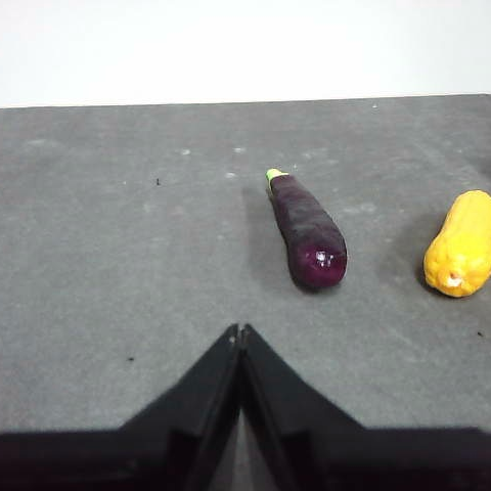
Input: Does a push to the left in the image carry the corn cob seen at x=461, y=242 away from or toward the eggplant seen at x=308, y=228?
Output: toward
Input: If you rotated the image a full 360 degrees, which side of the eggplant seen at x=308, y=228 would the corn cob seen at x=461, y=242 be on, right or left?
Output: right
